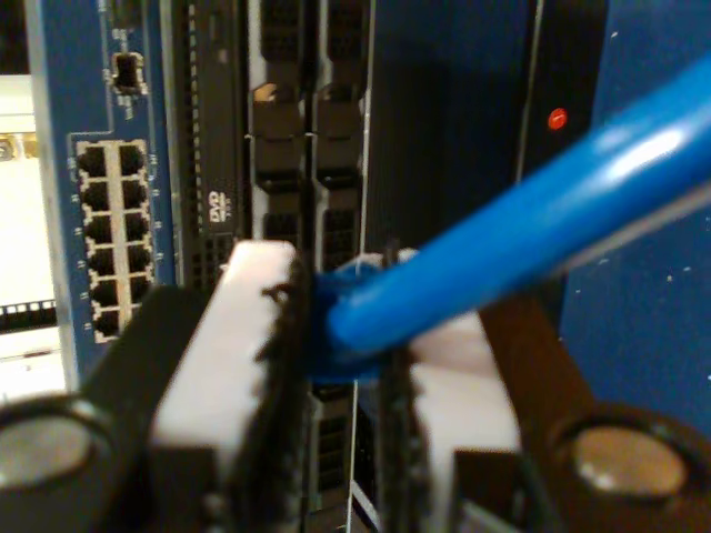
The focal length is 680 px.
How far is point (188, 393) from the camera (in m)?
0.07
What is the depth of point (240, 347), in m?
0.08
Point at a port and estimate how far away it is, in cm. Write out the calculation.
Pixel: (129, 61)
Edge pixels: (129, 52), (129, 94)
Size in pixels = 94 - 52 = 42 px
Physical size: about 1.6 cm
Distance = focal length * physical size / size in pixels = 680 * 1.6 / 42 = 25.9 cm
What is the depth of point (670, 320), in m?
0.35
